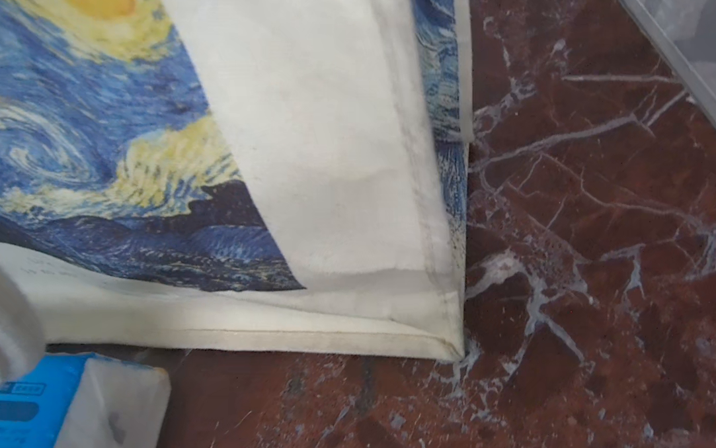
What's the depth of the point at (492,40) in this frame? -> 356 mm.
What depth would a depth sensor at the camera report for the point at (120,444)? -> 239 mm.
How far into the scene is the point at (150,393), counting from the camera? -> 257 mm.
